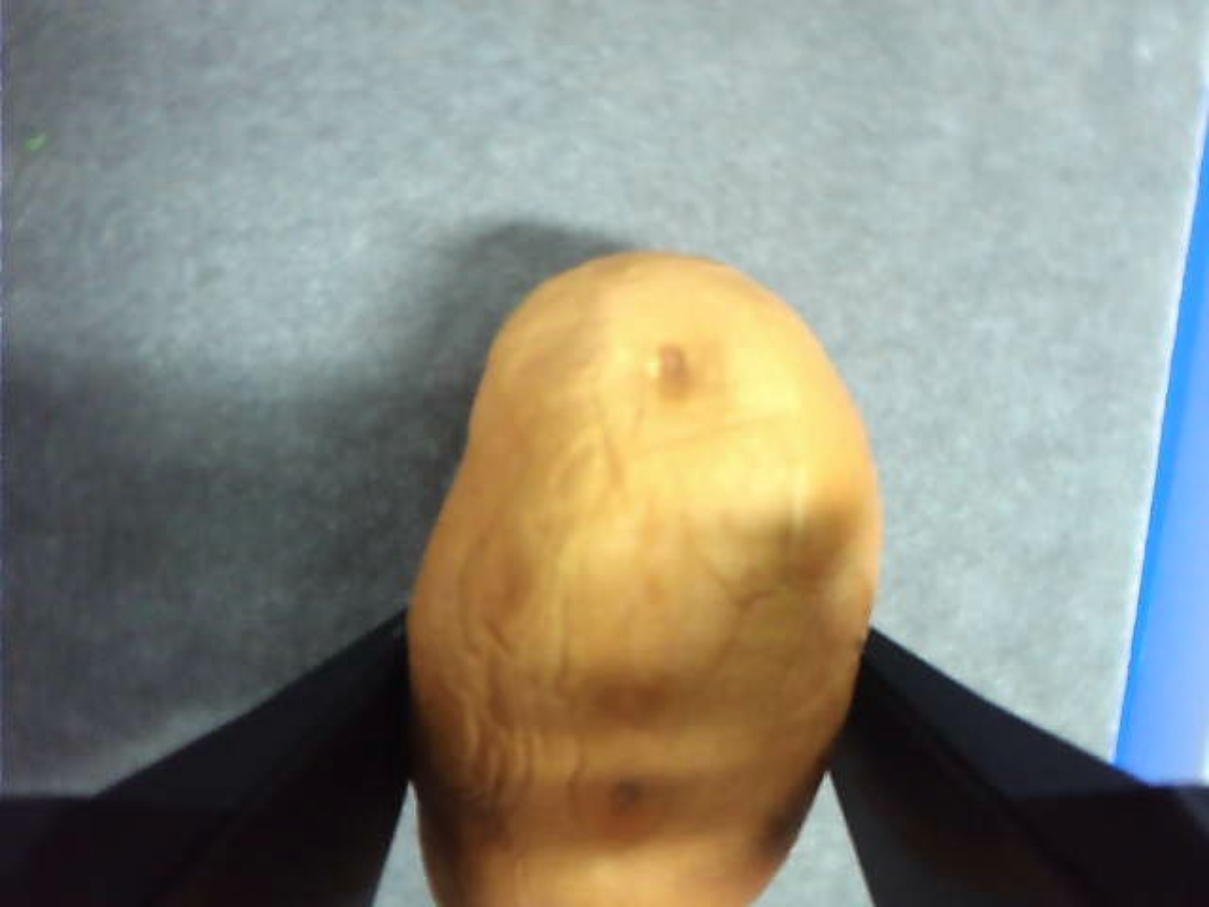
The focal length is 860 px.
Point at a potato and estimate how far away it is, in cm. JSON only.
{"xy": [641, 567], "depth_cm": 8.2}
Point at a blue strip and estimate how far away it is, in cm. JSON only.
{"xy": [1168, 513], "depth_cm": 16.7}
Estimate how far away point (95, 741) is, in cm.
13.9
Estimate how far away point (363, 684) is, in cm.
10.3
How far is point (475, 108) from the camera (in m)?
0.129
